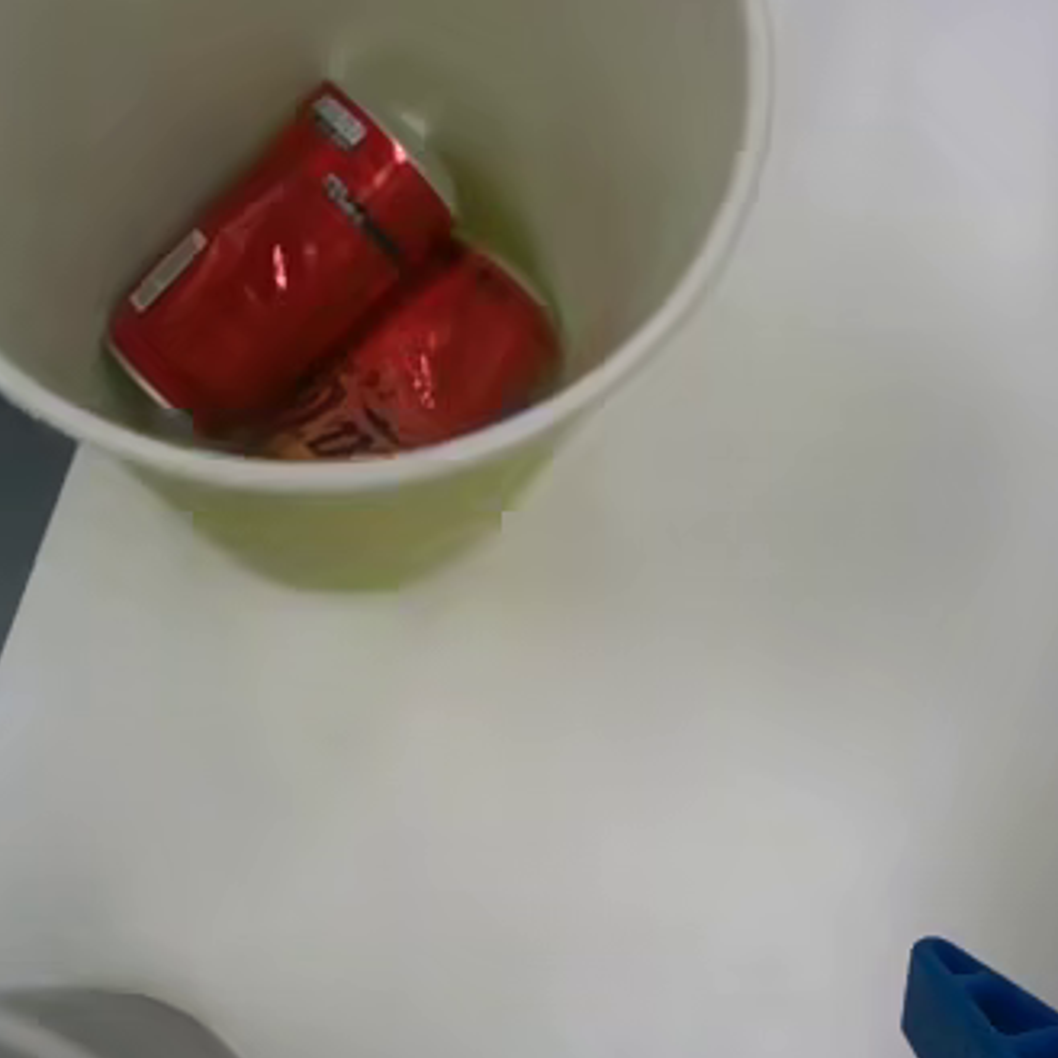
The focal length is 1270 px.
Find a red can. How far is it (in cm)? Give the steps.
Pixel: (329, 217)
Endpoints: (157, 402), (398, 143)
Span in pixels = √((398 - 157)² + (402 - 143)²) = 354 px
True span ≈ 11.6 cm
Depth = focal length · true span / span in pixels = 1270 · 11.6 / 354 = 41.6 cm
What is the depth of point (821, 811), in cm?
49.2
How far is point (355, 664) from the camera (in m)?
0.494
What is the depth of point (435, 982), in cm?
47.1
